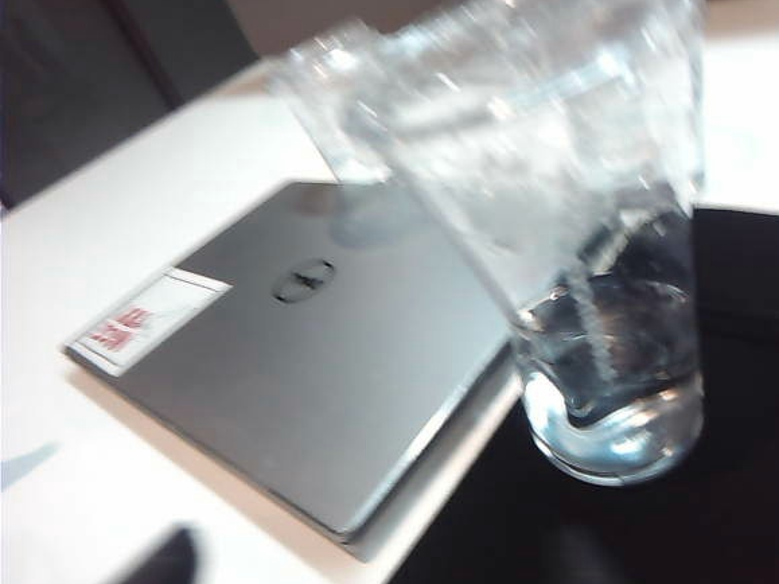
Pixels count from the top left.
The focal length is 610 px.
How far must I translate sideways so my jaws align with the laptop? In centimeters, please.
6.1cm left.
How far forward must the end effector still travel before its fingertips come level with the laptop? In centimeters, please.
21.1cm.
